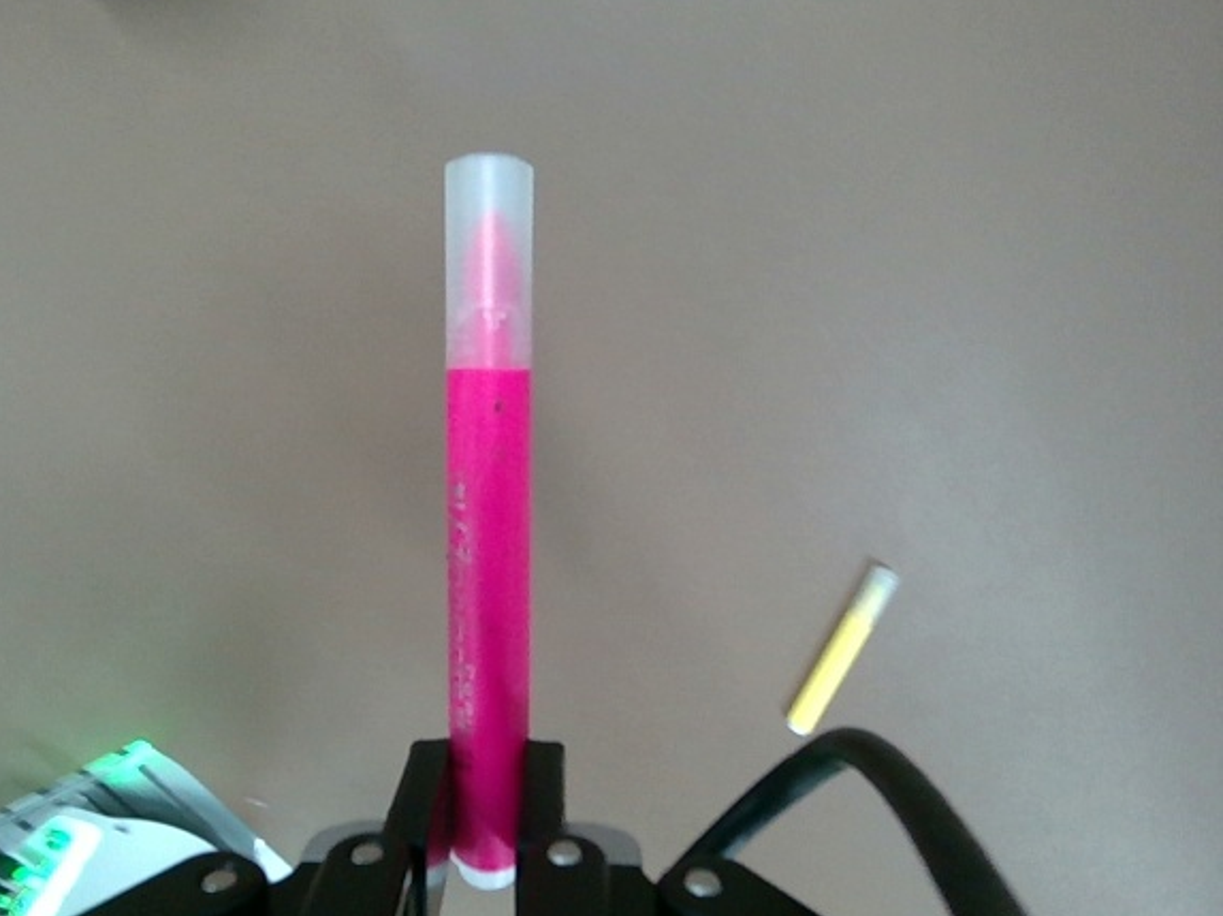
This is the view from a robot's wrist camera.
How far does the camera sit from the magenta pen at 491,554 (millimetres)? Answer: It's about 138 millimetres away.
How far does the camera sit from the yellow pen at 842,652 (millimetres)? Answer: It's about 527 millimetres away.
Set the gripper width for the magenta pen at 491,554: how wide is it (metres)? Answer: roughly 0.013 metres
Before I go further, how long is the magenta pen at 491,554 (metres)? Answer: It's about 0.125 metres long.
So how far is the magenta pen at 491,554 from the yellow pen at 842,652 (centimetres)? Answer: Looks like 44.7 centimetres.
